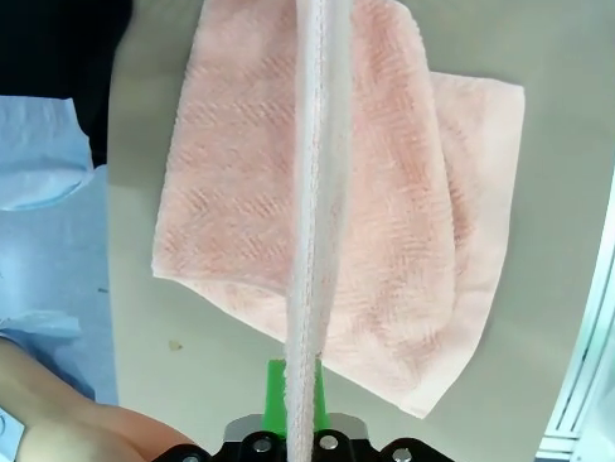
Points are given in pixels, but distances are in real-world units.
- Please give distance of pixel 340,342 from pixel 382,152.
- 0.221 meters
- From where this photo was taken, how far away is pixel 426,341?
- 0.493 meters
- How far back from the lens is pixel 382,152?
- 0.469 meters
